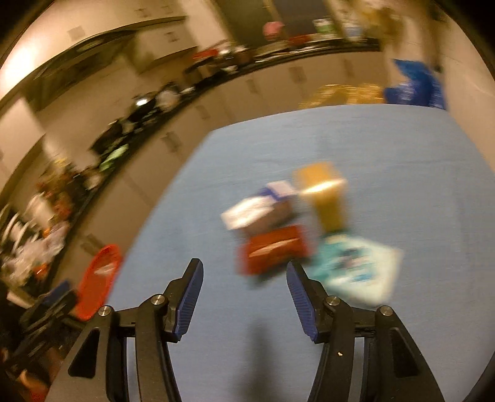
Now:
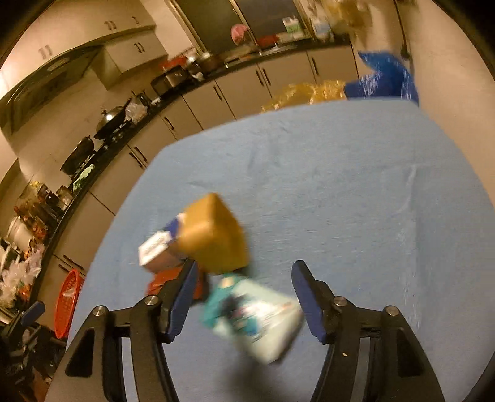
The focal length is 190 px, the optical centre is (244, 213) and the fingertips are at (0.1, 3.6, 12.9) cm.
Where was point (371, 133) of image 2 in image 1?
[413, 133]
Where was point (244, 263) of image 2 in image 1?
[341, 226]
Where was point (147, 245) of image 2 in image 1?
[235, 211]
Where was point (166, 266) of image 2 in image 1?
[263, 231]
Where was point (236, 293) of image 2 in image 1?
[349, 247]
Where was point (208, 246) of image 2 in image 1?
[328, 205]
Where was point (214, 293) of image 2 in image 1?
[321, 250]
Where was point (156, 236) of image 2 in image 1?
[248, 202]
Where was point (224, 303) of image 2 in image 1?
[337, 256]
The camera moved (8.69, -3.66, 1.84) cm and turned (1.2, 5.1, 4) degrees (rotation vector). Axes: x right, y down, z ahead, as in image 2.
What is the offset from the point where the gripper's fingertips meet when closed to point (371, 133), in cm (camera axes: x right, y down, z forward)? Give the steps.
Same point in image 1: (413, 133)
Lens distortion: too large to triangulate
Depth by eye ≈ 22.5 cm
Right of the camera ≈ 19.6 cm
Down from the camera ≈ -12.3 cm
Offset = (right, down, depth) - fingertips = (19.6, -12.3, 22.5) - (0.1, 3.6, 12.9) = (19.5, -15.9, 9.6) cm
Between the fingers? no
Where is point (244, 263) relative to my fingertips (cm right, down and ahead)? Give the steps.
Same point in image 1: (341, 226)
Lens distortion: too large to triangulate
Depth by eye ≈ 16.7 cm
Right of the camera = (x - centre x) × depth / focal length = (244 - 244) × 16.7 / 190 = 0.0 cm
Down from the camera = (y - centre y) × depth / focal length = (263 - 213) × 16.7 / 190 = 4.4 cm
Offset = (right, down, depth) - fingertips = (0.0, 4.4, 16.7) - (0.1, 3.6, 12.9) = (-0.1, 0.8, 3.8) cm
Between the fingers? no
